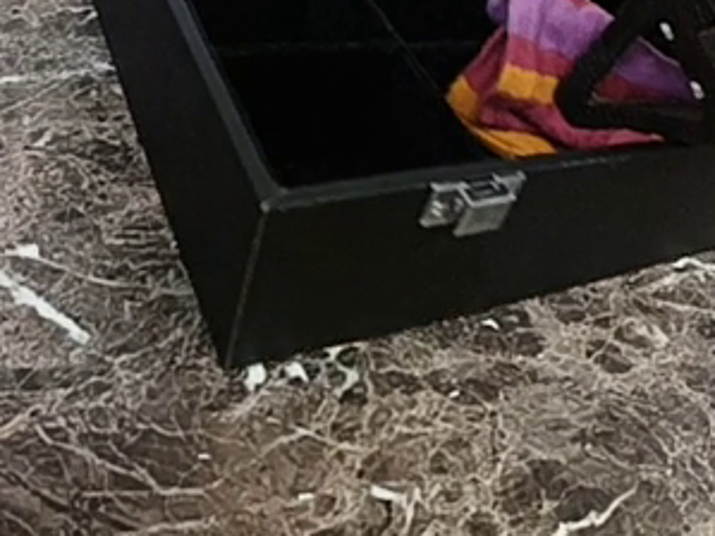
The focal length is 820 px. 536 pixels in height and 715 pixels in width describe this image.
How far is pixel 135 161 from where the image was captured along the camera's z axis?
0.300m

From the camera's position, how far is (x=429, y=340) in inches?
11.10

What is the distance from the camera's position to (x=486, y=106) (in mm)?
298

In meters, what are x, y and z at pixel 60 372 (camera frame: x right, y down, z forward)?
(-0.090, 0.032, 0.238)

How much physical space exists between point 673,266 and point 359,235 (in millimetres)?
181

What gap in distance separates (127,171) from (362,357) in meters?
0.112

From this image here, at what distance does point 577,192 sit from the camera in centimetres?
25.3

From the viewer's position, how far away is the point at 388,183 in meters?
0.212

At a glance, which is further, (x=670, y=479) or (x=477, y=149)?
(x=477, y=149)

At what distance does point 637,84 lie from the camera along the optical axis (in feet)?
0.873

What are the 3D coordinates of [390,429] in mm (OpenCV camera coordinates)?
(11, 51, 256)

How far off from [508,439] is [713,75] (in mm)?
131

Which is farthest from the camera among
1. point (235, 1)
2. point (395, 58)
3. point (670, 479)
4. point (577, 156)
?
point (235, 1)

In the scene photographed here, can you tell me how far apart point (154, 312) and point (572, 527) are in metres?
0.152

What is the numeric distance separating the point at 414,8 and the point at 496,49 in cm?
9.7

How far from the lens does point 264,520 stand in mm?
226

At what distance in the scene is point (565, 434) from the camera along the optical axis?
0.271 meters

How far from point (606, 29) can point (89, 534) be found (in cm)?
21.5

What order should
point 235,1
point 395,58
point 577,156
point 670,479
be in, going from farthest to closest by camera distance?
point 235,1 → point 395,58 → point 670,479 → point 577,156

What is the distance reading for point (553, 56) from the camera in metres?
0.270

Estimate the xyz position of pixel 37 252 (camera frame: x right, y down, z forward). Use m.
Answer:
(-0.108, -0.005, 0.262)

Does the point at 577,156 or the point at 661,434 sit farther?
the point at 661,434

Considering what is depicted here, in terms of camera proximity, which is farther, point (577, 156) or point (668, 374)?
point (668, 374)
